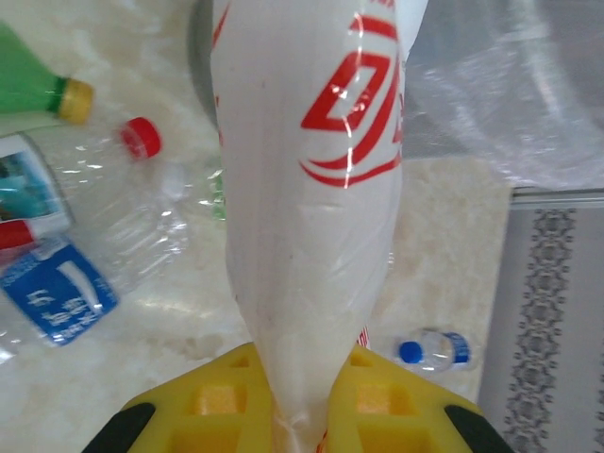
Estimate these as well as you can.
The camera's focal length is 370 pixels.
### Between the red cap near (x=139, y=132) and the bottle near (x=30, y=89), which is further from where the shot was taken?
red cap

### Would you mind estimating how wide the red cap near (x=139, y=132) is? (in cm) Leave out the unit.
2.7

